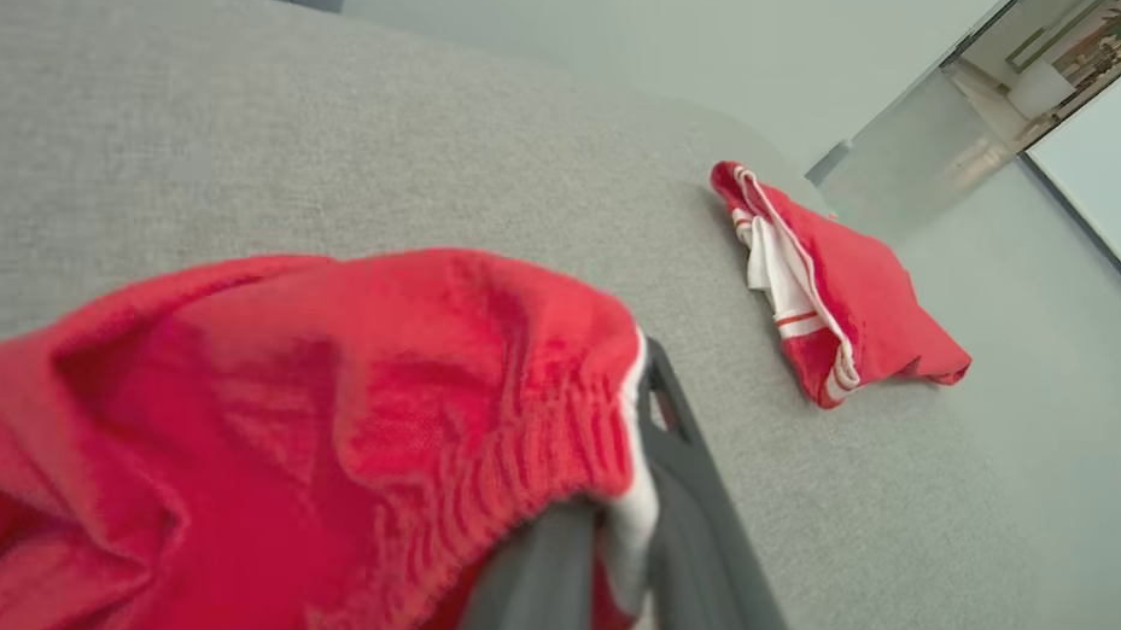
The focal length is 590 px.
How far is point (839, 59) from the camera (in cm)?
93.0
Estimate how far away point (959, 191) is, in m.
2.510
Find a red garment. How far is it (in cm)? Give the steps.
Position in the image: (863, 336)
Edges: (730, 162), (889, 377)
Span in the image = sqrt((889 - 730)^2 + (377 - 162)^2) = 267 px
Physical span: about 17.1 cm
Depth = focal length * physical span / span in the image = 590 * 17.1 / 267 = 37.8 cm
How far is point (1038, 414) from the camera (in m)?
1.649
